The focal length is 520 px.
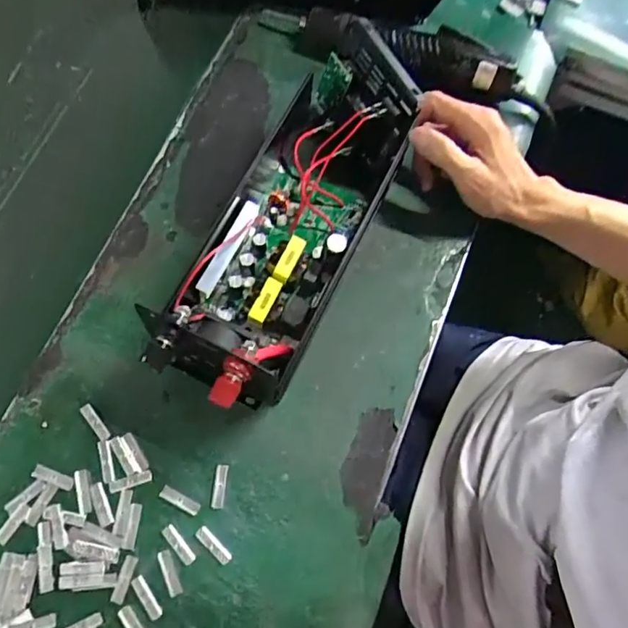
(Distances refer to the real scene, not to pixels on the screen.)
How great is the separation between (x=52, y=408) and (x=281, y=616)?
0.226 m

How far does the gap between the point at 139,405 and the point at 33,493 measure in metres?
0.093

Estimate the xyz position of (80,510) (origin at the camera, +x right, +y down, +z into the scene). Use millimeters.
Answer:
(-168, 141, 374)

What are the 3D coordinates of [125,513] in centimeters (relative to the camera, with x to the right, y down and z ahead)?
(-13.6, 14.4, 37.6)

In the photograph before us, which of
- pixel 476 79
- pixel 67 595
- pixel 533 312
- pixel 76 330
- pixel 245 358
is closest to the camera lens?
pixel 245 358

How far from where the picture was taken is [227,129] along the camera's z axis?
47.1 centimetres

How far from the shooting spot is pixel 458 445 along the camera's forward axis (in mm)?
492

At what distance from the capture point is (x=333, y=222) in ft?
1.435

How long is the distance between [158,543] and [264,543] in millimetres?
75

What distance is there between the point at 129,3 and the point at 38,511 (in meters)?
0.450

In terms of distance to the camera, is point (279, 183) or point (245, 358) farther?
point (279, 183)

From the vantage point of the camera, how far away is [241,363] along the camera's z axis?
314 millimetres

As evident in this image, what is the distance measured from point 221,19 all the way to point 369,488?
1.541 ft

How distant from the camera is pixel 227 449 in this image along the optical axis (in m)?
0.392

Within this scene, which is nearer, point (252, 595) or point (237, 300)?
point (252, 595)

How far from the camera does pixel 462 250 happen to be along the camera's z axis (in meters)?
0.446

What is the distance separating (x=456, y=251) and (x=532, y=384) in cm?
15.3

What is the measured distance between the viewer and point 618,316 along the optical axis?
1062 mm

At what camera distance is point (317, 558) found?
14.79 inches

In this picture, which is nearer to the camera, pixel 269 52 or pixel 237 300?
pixel 237 300

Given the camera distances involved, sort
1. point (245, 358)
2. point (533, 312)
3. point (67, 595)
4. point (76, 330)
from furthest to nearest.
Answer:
point (533, 312), point (76, 330), point (67, 595), point (245, 358)

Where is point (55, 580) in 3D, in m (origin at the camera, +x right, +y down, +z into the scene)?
(-0.179, 0.185, 0.360)

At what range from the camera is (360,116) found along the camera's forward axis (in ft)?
1.298
